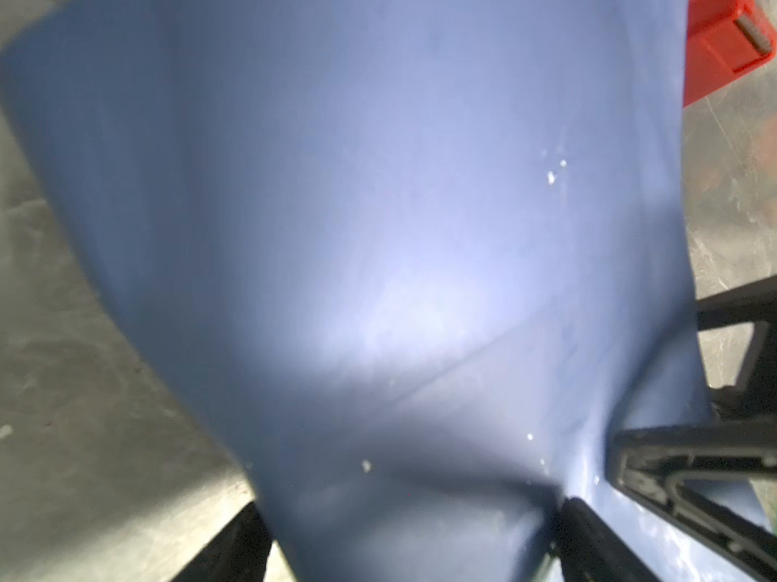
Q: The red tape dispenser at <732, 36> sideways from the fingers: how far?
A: 14.2 cm right
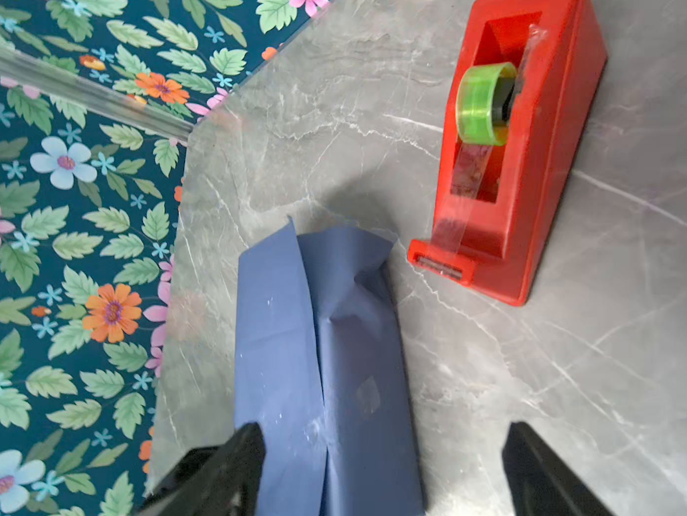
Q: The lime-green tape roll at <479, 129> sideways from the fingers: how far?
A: 5.2 cm right
